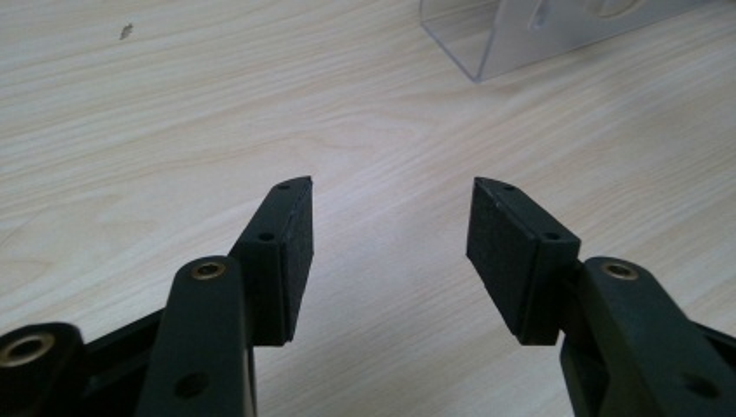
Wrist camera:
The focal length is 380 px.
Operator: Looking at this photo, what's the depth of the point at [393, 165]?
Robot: 0.183 meters
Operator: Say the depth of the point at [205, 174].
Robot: 0.177 meters
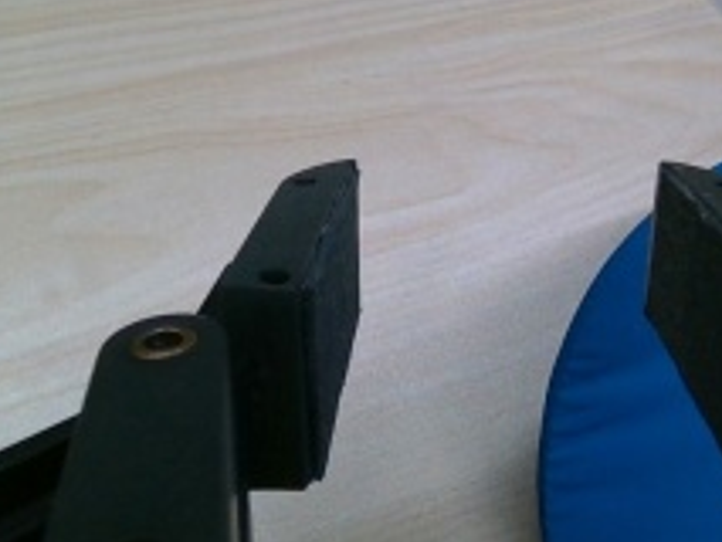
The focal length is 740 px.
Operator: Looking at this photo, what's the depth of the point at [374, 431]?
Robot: 0.152 meters
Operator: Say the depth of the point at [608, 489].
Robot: 0.131 meters
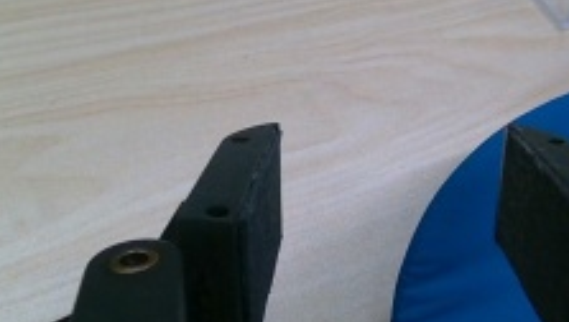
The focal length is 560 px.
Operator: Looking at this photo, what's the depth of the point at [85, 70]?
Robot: 0.200 meters
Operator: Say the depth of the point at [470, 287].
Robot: 0.130 meters
